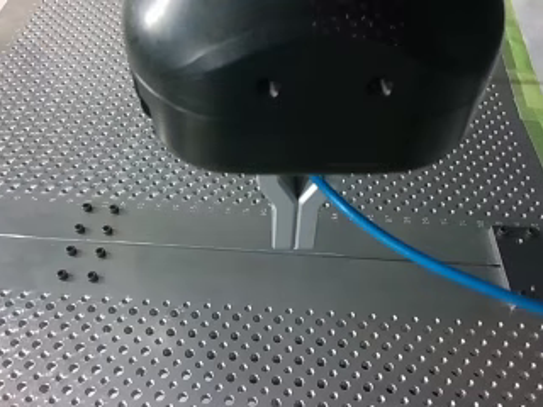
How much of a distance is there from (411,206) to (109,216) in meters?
0.339

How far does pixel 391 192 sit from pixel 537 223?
0.160 metres

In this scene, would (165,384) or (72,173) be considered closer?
(165,384)

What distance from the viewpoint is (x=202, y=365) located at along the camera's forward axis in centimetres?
45.6

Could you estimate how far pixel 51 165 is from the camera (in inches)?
24.16

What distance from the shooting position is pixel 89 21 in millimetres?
829

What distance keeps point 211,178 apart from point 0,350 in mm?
282

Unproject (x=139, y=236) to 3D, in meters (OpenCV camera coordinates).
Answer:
(-0.141, 0.036, 0.548)

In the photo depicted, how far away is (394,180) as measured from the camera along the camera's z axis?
0.619 m

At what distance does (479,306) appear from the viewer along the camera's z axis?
509mm

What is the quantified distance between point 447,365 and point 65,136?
511 millimetres

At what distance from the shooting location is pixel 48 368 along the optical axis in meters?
0.451

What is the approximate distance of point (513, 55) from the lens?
0.803m

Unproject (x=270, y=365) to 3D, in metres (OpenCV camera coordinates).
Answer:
(-0.001, 0.145, 0.459)

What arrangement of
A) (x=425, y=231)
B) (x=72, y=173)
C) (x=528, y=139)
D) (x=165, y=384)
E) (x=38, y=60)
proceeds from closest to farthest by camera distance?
1. (x=165, y=384)
2. (x=425, y=231)
3. (x=72, y=173)
4. (x=528, y=139)
5. (x=38, y=60)

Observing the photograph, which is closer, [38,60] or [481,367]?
[481,367]

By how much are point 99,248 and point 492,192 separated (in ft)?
1.469

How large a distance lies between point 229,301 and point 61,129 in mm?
334

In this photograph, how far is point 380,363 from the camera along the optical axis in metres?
0.464

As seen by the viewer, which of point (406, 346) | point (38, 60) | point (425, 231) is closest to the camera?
point (406, 346)

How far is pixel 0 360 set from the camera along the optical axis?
451 millimetres

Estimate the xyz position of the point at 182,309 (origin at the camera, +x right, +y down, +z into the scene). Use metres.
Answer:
(-0.086, 0.102, 0.492)

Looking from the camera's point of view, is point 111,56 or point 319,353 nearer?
point 319,353
